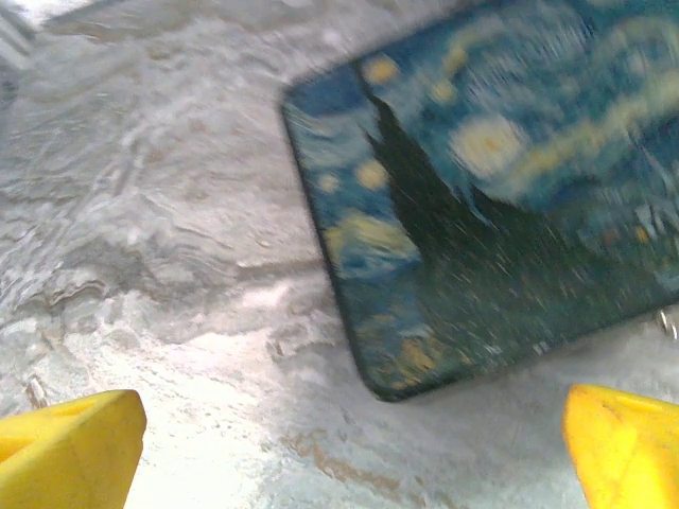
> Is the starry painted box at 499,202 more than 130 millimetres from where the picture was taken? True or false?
true
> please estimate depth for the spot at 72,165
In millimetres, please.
around 391 millimetres
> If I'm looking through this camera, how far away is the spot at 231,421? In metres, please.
around 0.258 metres
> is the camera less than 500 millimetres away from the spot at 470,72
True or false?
true
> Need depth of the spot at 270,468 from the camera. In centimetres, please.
around 24.1 centimetres
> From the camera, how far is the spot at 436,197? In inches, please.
around 7.2 inches
